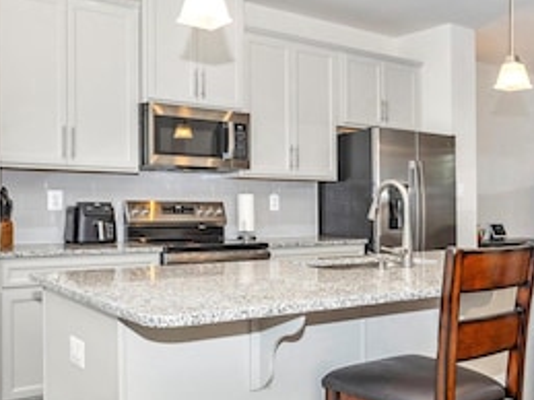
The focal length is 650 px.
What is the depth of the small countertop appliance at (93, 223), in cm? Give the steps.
Opposite edges: (64, 223), (116, 223)
True size ~ 31.8 cm
Apparent size = 116 - 64 = 52 px
Distance from the camera = focal length * true size / apparent size = 650 * 31.8 / 52 = 397.5 cm
